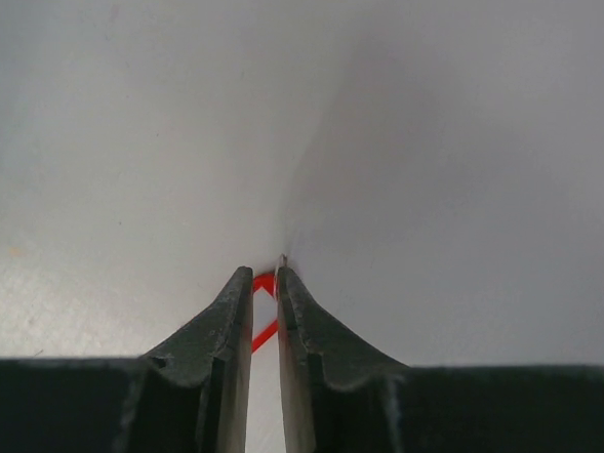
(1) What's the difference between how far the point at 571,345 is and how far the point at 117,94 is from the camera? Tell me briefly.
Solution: by 1.7 inches
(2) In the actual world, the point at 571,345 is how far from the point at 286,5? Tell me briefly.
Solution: Roughly 7.4 inches in a straight line.
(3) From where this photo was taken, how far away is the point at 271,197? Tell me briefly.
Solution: About 6.8 inches from the camera.
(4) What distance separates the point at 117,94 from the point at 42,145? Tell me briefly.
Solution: Just about 1.3 inches.
